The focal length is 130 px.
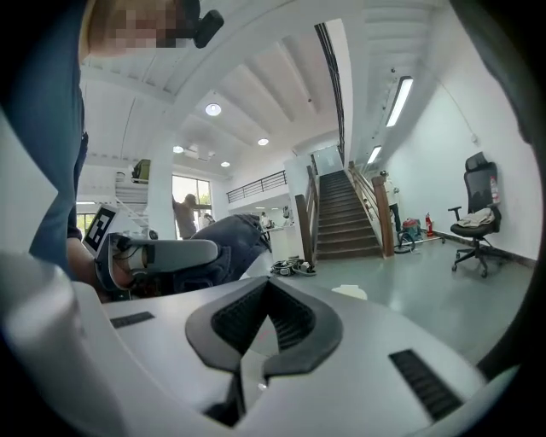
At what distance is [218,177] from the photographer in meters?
8.08

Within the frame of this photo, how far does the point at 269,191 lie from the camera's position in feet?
22.99

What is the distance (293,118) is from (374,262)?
6985 mm

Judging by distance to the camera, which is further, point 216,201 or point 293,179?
point 216,201

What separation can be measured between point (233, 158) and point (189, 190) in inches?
127.86

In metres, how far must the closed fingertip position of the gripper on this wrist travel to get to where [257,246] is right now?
0.08

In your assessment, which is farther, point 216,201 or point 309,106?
point 216,201

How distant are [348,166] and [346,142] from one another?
3.805 ft

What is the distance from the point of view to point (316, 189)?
4.14 m

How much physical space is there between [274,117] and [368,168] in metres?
4.85

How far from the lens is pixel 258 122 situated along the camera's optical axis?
5.38 metres

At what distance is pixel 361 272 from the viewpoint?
1.41m

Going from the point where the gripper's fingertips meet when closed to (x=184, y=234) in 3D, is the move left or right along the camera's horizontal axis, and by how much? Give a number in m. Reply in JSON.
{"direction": "left", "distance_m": 1.418}

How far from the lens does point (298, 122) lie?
5947 mm

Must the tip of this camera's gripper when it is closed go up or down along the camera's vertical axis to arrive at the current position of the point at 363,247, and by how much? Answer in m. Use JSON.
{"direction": "down", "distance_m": 0.539}

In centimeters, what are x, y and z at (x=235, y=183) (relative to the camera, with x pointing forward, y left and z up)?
(833.0, 239.1, 204.0)

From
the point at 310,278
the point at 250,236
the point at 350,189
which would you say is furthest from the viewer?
the point at 350,189

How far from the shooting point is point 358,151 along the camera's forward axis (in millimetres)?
3326

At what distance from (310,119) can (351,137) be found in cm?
465.8

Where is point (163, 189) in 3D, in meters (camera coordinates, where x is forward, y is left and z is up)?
(1.257, 1.285, 0.292)

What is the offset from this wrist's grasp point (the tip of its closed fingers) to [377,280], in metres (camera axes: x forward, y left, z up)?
(1.018, -1.201, -0.692)

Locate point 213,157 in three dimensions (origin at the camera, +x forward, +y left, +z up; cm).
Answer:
(674.3, 334.4, 329.0)

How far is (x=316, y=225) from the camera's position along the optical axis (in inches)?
119.70

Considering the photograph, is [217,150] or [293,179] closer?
[293,179]

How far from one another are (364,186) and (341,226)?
1.13 metres

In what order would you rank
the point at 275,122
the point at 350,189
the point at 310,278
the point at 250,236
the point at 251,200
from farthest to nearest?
1. the point at 251,200
2. the point at 275,122
3. the point at 350,189
4. the point at 310,278
5. the point at 250,236

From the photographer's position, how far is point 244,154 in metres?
7.46
